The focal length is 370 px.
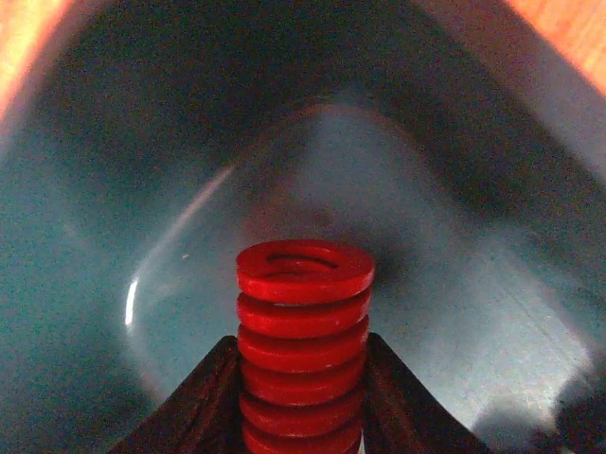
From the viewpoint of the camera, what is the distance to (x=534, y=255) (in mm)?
91

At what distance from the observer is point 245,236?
12.3cm

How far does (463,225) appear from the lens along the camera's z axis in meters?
0.10

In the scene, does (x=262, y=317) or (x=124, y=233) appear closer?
(x=262, y=317)

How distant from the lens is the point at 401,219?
10.4 cm

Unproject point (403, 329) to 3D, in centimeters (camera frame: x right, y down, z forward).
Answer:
(3.1, 3.1, 10.8)

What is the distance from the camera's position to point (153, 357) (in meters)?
0.15

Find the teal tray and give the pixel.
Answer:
(142, 142)

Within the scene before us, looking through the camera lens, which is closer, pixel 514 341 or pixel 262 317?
pixel 262 317

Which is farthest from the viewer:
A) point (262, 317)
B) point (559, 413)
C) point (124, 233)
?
point (124, 233)

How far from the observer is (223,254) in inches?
5.02

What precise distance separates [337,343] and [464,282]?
1.77 inches

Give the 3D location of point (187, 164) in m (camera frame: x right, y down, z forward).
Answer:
(-0.036, -0.019, 0.116)

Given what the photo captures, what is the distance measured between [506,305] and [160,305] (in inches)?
4.62

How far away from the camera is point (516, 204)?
3.56 inches

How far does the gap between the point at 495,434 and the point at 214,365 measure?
0.08 metres

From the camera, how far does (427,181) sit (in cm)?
10.0

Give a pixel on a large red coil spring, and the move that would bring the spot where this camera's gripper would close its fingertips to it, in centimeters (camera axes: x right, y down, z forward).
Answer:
[305,331], offset (0.0, -1.2, -2.1)

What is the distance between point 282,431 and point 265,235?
6.1 centimetres
